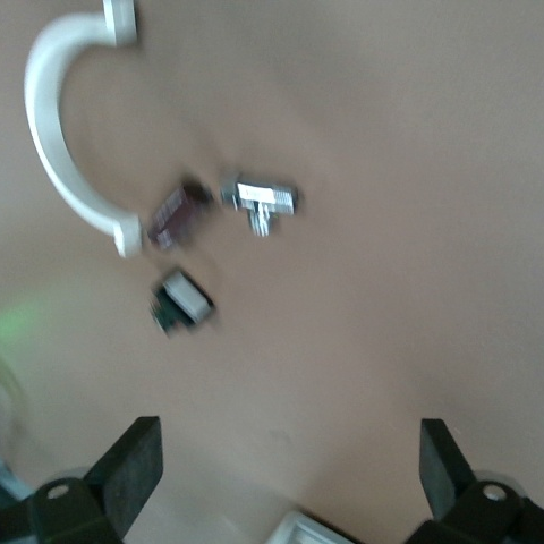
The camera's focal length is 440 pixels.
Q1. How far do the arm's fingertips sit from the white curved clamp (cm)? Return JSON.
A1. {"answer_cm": 33.4}

